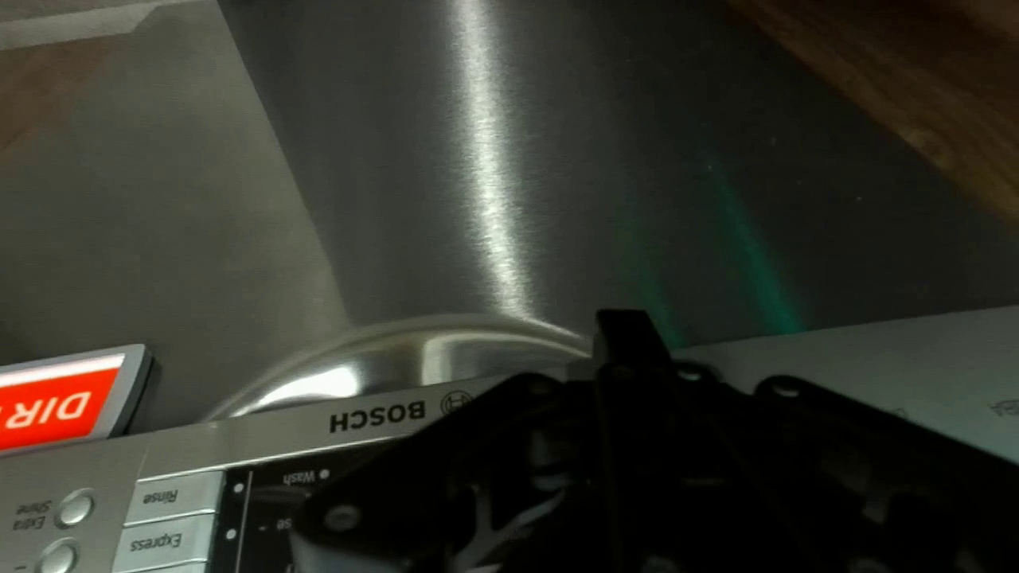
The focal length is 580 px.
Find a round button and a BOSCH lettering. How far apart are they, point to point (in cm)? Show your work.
Round button: at (76, 506), depth ≈ 19.5 cm
BOSCH lettering: at (352, 420), depth ≈ 20.8 cm
Difference in the image plane ≈ 9.2 cm
Depth difference = 20.8 - 19.5 = 1.3 cm
Total distance = √(difference in the image plane² + depth difference²) = √(9.2² + 1.3²) = 9.3 cm
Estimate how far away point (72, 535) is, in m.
0.188
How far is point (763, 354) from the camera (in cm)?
21.9
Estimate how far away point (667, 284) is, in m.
0.270
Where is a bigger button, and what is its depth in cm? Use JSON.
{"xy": [164, 543], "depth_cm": 18.4}
